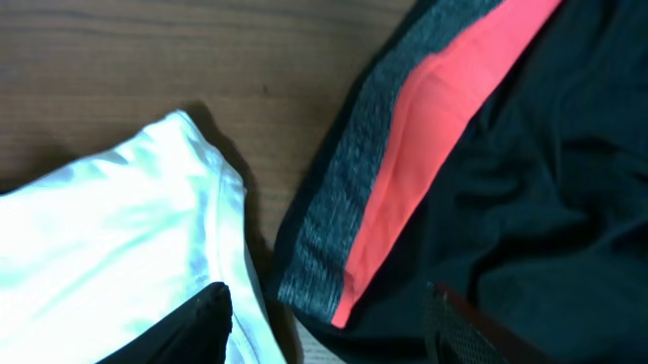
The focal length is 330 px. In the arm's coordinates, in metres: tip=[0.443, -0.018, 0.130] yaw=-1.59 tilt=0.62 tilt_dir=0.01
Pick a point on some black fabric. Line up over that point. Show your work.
Black fabric: at (524, 234)
Where the gripper would land: (327, 263)
Error right in the picture ~ 0.134 m
Error up in the picture ~ 0.020 m
Picture right, in the arm's axes = (cos(yaw), sin(yaw)) = (cos(-1.59), sin(-1.59)) = (-0.019, -1.000)
Picture up, in the arm's axes = (-sin(yaw), cos(yaw)) = (1.000, -0.019)
Move = error right * picture right + error up * picture up = 0.134 * (-0.019, -1.000) + 0.020 * (1.000, -0.019) = (0.017, -0.134) m
New position = tip + move = (0.443, -0.018) + (0.017, -0.134) = (0.460, -0.152) m
Distance to move = sqrt(0.017**2 + (-0.134)**2) = 0.135 m
Lined up before moving (within 0.02 m)? 0.135 >= 0.02, so no
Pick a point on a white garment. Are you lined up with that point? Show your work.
White garment: at (123, 226)
Where the gripper would land: (327, 263)
Error right in the picture ~ -0.115 m
Error up in the picture ~ 0.021 m
Picture right, in the arm's axes = (cos(yaw), sin(yaw)) = (cos(-1.59), sin(-1.59)) = (-0.019, -1.000)
Picture up, in the arm's axes = (-sin(yaw), cos(yaw)) = (1.000, -0.019)
Move = error right * picture right + error up * picture up = -0.115 * (-0.019, -1.000) + 0.021 * (1.000, -0.019) = (0.023, 0.115) m
New position = tip + move = (0.443, -0.018) + (0.023, 0.115) = (0.466, 0.097) m
Distance to move = sqrt(0.023**2 + 0.115**2) = 0.117 m
Lined up (within 0.02 m)? 0.117 >= 0.02, so no
